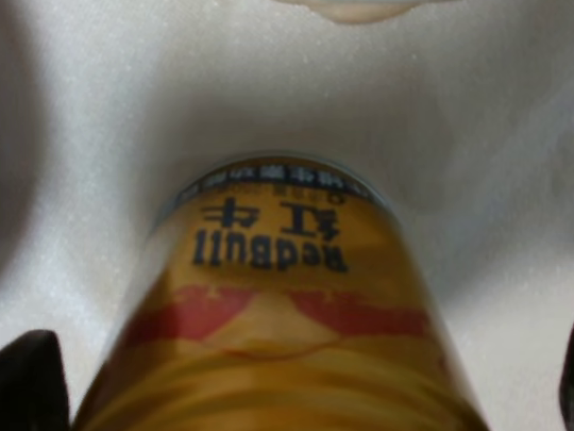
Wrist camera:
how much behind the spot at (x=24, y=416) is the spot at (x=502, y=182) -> Close to 0.047 metres.
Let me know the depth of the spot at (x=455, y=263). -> Maybe 0.162 metres.
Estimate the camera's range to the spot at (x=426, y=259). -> About 0.161 metres from the camera.
